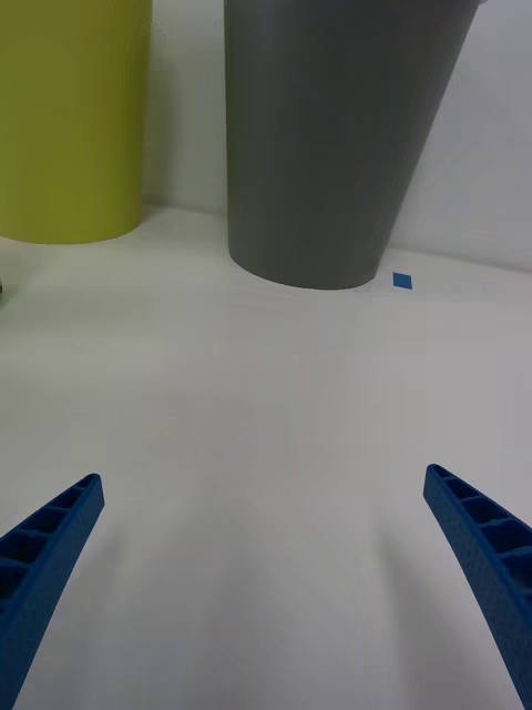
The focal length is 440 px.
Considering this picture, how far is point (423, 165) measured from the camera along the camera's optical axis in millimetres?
479

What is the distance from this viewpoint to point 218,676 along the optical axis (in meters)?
0.141

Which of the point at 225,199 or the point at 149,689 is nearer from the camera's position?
the point at 149,689

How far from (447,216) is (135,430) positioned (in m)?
0.444

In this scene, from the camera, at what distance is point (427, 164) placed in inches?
18.81

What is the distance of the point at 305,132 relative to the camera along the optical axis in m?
0.326

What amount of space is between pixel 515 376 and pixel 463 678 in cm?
22.8

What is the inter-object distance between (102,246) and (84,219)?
0.030 meters

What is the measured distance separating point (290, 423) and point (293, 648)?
11.6 cm

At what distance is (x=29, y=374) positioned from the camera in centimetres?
25.3

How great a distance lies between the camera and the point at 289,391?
10.70 inches

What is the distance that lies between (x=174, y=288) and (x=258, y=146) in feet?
0.441

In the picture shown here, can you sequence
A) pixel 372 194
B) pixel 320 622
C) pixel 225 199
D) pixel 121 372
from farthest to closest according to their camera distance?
pixel 225 199 → pixel 372 194 → pixel 121 372 → pixel 320 622

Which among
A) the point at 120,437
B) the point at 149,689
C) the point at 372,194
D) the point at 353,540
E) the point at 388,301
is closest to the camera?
the point at 149,689

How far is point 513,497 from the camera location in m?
0.221

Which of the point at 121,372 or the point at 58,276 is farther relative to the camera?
the point at 58,276

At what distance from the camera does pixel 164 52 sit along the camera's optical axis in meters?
0.467

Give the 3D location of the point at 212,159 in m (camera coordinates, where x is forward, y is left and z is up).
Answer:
(0.518, 0.063, 0.236)

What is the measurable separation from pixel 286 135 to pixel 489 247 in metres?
0.317

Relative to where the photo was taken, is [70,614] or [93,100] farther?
[93,100]

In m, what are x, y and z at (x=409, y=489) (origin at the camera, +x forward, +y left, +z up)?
(0.217, -0.073, -0.067)

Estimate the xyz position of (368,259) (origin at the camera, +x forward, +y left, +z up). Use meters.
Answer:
(0.406, -0.097, 0.091)

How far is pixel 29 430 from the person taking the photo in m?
0.218
